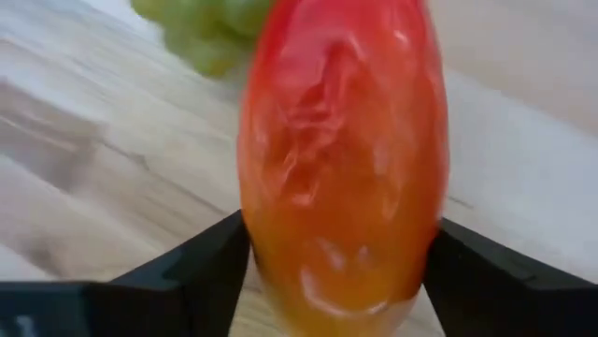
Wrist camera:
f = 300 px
I'm wondering how far the spot at (62,155) is from the spot at (368,285). Measure in centimeters. Round it. Digits only. 16
I'm wondering how far the spot at (43,57) is from the spot at (480,168). Measure in centimeters. Round it. Digits only. 21
I'm wondering how far the spot at (430,89) is from the spot at (277,300). Measure in centimeters. Round it. Digits only. 7
Estimate the camera's range to the spot at (430,89). Measure in centimeters. Round it. Digits only. 7
